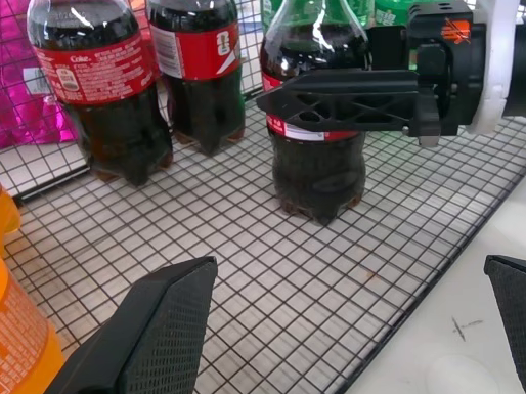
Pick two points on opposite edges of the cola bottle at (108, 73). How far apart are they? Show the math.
True span ~ 6.3 cm
Endpoints: (56, 97), (150, 55)
Span in pixels = sqrt((150 - 56)**2 + (97 - 55)**2) = 103 px
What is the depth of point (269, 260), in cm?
25.4
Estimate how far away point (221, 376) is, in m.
0.198
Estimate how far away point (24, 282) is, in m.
0.240
